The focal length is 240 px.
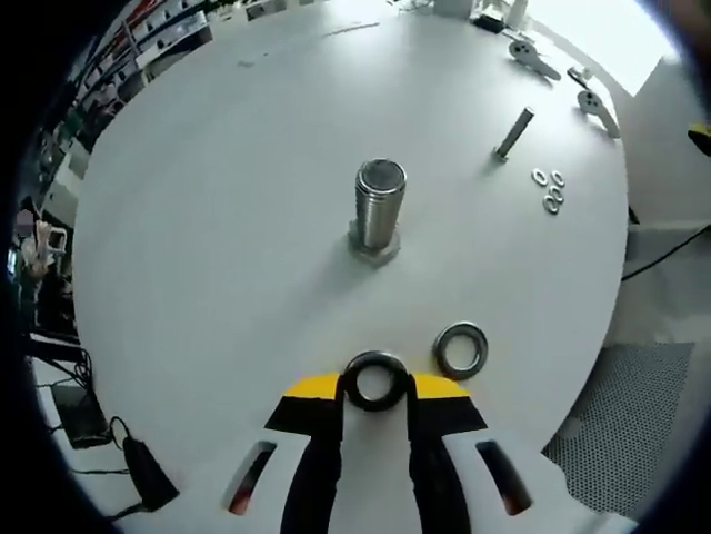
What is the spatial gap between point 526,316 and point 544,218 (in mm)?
89

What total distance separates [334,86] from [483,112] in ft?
0.540

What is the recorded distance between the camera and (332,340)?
0.426 feet

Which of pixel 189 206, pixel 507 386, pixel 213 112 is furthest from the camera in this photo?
pixel 213 112

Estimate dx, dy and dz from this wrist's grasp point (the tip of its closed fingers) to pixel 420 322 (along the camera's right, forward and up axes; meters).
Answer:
(0.031, 0.010, 0.021)

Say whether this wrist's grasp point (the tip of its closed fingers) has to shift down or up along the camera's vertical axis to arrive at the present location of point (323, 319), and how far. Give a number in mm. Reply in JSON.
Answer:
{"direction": "up", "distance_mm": 23}

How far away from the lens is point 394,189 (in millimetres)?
83

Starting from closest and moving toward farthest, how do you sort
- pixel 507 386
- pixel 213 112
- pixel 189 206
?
pixel 507 386 → pixel 189 206 → pixel 213 112

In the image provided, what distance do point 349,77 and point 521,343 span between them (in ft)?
1.010

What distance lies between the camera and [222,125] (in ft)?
0.588

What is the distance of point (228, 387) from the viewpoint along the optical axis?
0.119m

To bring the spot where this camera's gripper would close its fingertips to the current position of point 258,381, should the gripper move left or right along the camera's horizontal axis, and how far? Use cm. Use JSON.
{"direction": "left", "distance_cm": 6.7}

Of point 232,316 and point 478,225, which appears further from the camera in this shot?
point 478,225

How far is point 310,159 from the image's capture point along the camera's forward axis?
0.163 metres

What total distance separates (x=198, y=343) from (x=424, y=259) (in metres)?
0.164

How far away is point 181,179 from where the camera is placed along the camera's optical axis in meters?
0.160

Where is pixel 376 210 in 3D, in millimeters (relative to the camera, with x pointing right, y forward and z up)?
(2, 95, 25)

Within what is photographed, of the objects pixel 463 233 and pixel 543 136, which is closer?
pixel 463 233

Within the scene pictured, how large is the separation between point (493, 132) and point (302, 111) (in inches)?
7.44

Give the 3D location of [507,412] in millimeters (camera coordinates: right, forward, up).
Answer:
(91, 119, -94)

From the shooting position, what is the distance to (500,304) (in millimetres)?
138

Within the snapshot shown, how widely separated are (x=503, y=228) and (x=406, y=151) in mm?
95

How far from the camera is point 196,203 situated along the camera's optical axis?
0.501ft

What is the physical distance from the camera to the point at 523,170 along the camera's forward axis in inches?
6.73

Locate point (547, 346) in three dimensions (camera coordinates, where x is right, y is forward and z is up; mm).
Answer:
(128, 130, -54)

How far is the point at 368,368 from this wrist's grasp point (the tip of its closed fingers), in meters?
0.005

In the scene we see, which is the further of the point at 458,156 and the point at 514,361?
the point at 458,156
